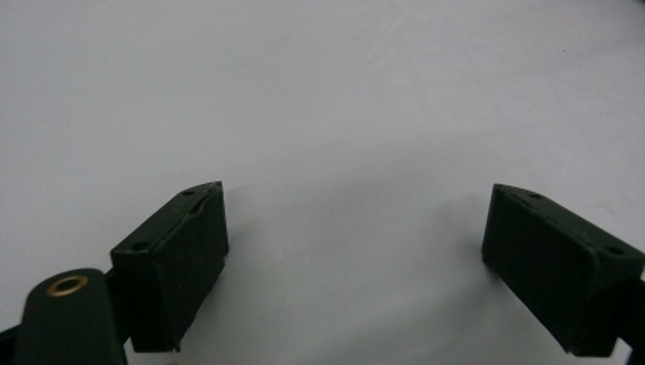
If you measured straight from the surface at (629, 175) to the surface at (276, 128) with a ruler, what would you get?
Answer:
approx. 137 millimetres
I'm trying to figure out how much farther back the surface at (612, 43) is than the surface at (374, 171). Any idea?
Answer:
approx. 33 millimetres
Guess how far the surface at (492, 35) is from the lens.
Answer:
approx. 159 millimetres
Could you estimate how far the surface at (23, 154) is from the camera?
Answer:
approx. 128 millimetres
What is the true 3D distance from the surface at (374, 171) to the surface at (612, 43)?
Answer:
approx. 139 millimetres
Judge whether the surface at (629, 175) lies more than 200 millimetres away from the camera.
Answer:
no
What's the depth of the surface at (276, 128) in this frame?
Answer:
approx. 133 millimetres
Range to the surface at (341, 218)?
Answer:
approx. 117 millimetres
